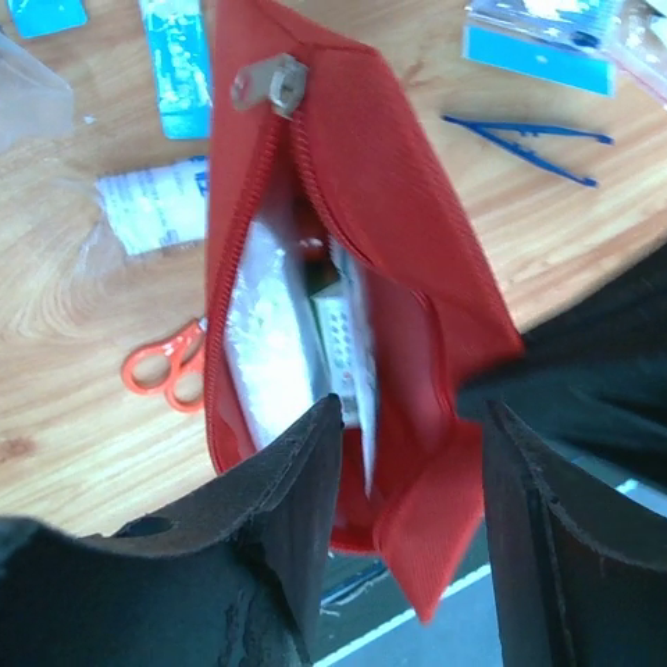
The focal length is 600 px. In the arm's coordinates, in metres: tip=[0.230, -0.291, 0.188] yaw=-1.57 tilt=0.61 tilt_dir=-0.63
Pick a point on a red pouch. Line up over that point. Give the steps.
Red pouch: pixel (423, 534)
Where the gripper would land: (274, 242)
Error right in the picture ≈ 0.012 m
Error up in the picture ≈ -0.057 m
Picture right, in the arm's axes = (cos(yaw), sin(yaw)) = (cos(-1.57), sin(-1.57)) = (0.001, -1.000)
Picture up, in the arm's axes = (-sin(yaw), cos(yaw)) = (1.000, 0.001)
Move = error right × picture right + error up × picture up = 0.012 × (0.001, -1.000) + (-0.057) × (1.000, 0.001) = (-0.057, -0.012) m
Goal = tip + move = (0.230, -0.291) + (-0.057, -0.012) = (0.173, -0.303) m
Length of the move = √((-0.057)² + (-0.012)²) = 0.058 m
Lined up already (within 0.02 m)? 0.058 ≥ 0.02, so no
